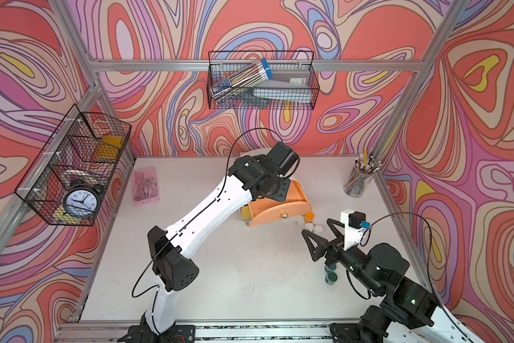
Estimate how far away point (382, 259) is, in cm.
50.8
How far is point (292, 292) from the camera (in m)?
0.84
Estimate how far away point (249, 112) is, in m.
1.09
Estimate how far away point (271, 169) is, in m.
0.56
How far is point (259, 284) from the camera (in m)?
0.85
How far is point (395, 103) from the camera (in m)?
1.05
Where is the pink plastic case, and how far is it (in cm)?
(144, 187), 109.1 cm
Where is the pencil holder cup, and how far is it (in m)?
(365, 166), 0.969 m
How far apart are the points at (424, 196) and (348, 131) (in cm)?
40.8
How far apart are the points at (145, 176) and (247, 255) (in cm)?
57.6
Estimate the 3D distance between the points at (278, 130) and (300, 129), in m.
0.10
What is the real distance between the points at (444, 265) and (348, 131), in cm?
62.5
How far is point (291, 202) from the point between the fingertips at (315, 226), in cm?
10.1
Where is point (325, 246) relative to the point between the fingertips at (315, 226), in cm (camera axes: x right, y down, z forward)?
-0.5, 2.8, -10.2
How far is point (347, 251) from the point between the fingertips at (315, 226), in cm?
11.2
